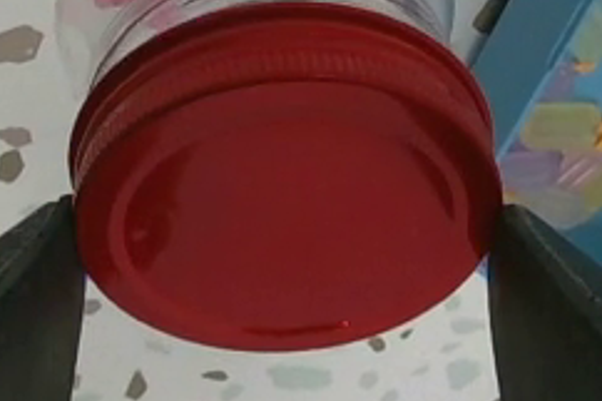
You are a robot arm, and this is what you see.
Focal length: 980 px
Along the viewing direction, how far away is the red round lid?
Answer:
About 5.3 inches.
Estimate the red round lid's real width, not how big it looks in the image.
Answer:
2.3 inches
